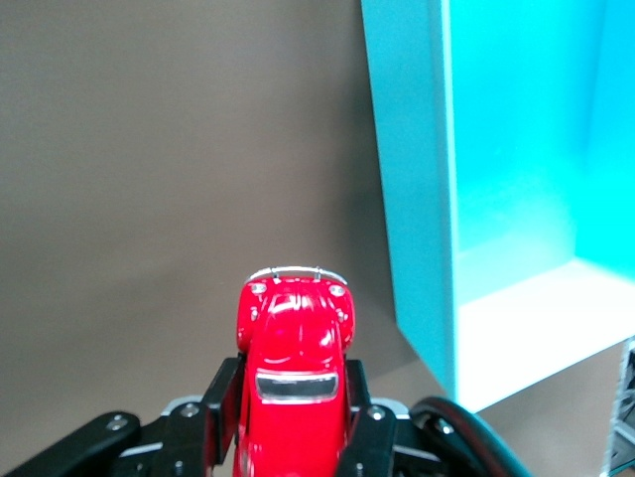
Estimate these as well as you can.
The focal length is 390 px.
the point at (338,142) camera depth (centimetres)	28
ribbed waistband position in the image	Not in the image
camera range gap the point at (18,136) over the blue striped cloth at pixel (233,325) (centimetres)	No blue striped cloth in view
